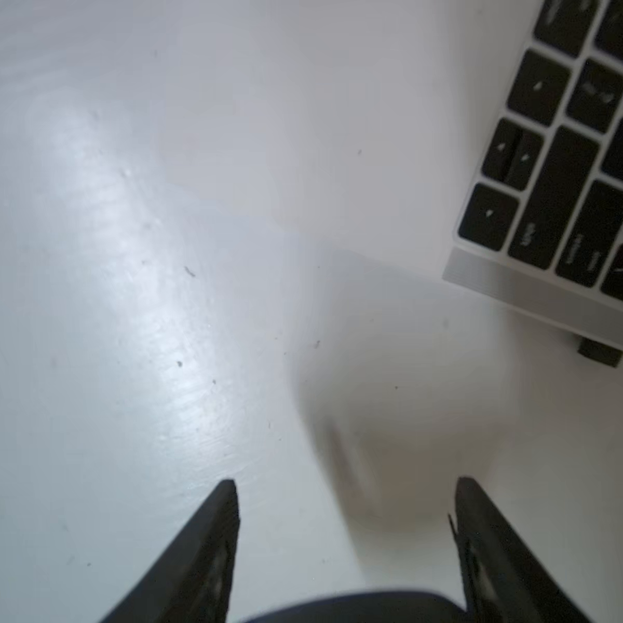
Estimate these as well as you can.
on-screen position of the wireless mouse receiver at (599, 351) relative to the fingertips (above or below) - above
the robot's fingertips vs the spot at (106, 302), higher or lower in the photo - lower
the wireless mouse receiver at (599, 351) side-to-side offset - right: 0.103 m
